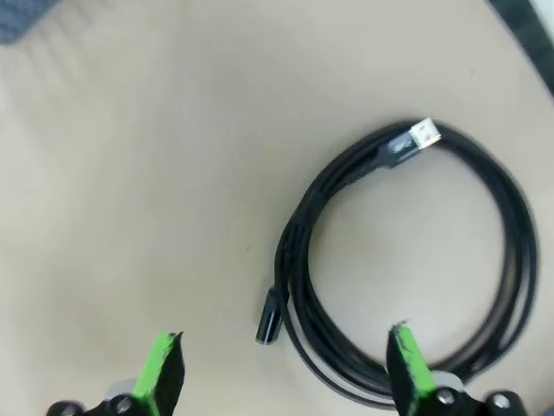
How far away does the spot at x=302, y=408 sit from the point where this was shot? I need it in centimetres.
Roughly 23.3 centimetres.
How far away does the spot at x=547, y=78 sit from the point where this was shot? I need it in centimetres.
Roughly 21.0 centimetres.
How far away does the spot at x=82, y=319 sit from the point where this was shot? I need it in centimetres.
Roughly 23.7 centimetres.
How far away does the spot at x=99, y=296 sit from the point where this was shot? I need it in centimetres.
Roughly 23.5 centimetres.
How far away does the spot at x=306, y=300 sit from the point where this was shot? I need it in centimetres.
Roughly 22.1 centimetres.
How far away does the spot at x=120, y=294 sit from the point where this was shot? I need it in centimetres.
Roughly 23.3 centimetres.
